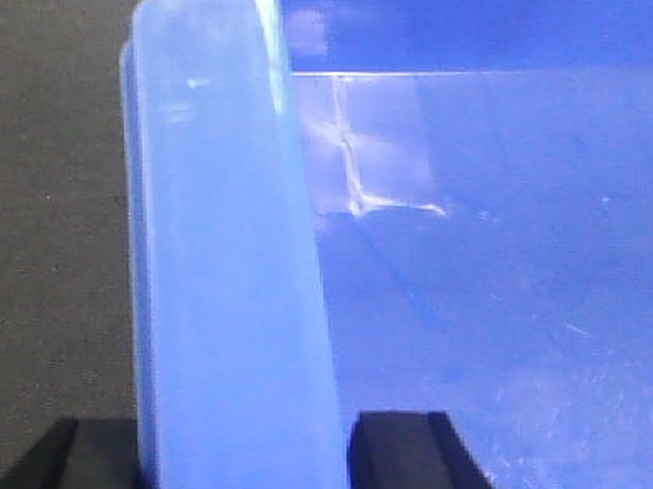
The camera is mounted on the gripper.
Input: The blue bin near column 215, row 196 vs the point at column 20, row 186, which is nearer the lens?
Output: the blue bin near column 215, row 196
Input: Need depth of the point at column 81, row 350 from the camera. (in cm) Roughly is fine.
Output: 45 centimeters
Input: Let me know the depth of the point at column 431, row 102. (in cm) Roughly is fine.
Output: 33 centimeters
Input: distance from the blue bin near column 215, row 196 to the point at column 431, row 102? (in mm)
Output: 250 millimeters
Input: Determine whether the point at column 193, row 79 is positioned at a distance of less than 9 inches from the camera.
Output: yep
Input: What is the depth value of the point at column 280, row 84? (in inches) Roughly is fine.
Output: 4 inches
